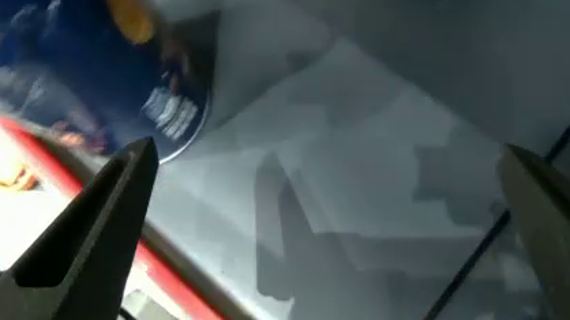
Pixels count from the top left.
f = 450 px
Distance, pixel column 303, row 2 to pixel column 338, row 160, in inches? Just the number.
3.4
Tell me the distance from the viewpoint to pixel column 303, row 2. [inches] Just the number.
9.1
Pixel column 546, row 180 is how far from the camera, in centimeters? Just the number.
9.5
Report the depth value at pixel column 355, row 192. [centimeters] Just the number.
20.4
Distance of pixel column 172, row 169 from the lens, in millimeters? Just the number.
220
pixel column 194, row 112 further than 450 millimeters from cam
no
